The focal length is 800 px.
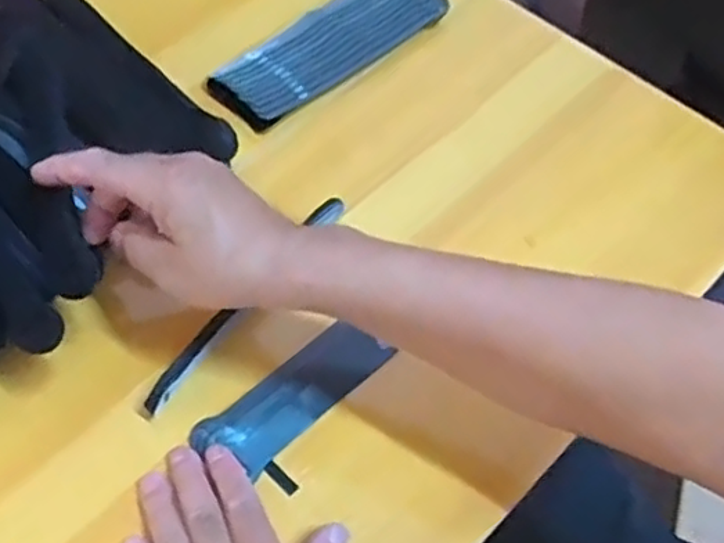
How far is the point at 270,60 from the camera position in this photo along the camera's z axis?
2.089 feet

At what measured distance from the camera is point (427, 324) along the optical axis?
0.399 metres

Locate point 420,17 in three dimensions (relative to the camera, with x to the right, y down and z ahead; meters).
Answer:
(0.042, -0.200, 0.679)

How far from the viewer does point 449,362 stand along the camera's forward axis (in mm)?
410

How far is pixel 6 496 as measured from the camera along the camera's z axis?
17.04 inches

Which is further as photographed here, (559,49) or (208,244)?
(559,49)

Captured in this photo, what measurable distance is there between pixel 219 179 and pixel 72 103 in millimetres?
154

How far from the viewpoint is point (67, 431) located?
0.462 metres

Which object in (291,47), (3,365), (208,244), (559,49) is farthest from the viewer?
(559,49)

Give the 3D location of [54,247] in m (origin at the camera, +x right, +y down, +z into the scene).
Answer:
(-0.183, -0.015, 0.457)

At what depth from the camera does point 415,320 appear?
1.314 feet

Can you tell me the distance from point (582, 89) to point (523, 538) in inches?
14.98

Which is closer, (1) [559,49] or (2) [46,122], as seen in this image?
(2) [46,122]

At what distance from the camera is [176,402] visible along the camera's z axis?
47.9cm

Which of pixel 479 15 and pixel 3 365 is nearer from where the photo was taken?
pixel 3 365

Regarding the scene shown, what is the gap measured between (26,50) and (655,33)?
748mm

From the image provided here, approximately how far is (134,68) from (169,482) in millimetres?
288

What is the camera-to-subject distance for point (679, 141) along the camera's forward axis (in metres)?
0.698

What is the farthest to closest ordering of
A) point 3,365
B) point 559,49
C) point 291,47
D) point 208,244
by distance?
1. point 559,49
2. point 291,47
3. point 3,365
4. point 208,244

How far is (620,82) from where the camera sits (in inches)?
27.48

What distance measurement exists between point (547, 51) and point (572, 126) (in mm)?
69

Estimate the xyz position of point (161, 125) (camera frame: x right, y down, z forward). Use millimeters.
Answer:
(-133, -95, 523)

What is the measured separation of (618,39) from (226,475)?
821mm
